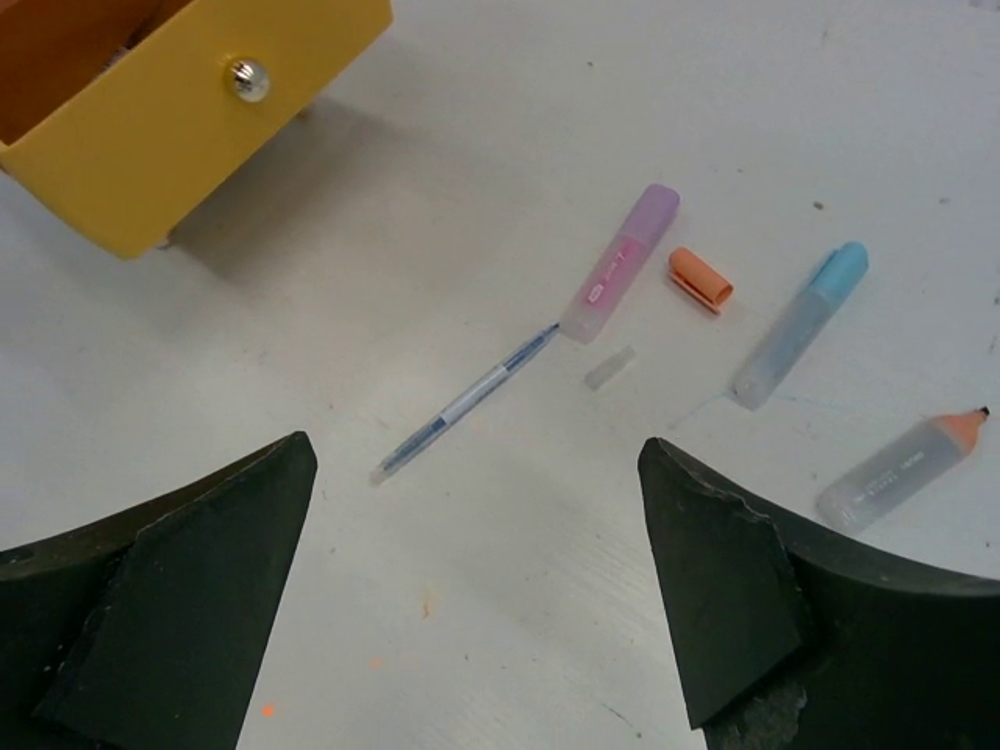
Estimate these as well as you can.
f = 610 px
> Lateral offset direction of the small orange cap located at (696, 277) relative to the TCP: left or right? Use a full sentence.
In the photo, the small orange cap located at (696, 277) is found to the right of the gripper.
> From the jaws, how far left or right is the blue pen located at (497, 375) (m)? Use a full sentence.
The side-to-side move that centers the gripper on the blue pen located at (497, 375) is 0.004 m to the right.
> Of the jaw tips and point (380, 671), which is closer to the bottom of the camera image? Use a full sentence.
Point (380, 671) is nearer the bottom of the camera image than the jaw tips.
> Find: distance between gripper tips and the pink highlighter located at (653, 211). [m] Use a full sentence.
The pink highlighter sits 0.289 m from the gripper's fingertips.
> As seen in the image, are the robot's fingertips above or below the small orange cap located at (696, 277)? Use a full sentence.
The robot's fingertips appear below the small orange cap located at (696, 277) in the image.
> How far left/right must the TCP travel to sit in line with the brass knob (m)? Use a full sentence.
I need to move sideways to line up with the brass knob, and the move is 0.123 m to the left.
